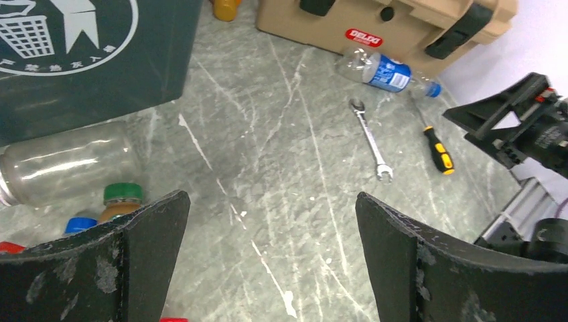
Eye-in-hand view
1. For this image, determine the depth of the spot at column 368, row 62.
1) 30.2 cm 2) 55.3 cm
2) 55.3 cm
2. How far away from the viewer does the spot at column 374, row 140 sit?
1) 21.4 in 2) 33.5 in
1) 21.4 in
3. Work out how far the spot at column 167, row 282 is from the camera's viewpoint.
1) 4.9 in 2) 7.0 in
1) 4.9 in
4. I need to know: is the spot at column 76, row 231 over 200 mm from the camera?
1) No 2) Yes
2) Yes
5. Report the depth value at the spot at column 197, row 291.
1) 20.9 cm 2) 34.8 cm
2) 34.8 cm
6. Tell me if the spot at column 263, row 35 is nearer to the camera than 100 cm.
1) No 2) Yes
2) Yes
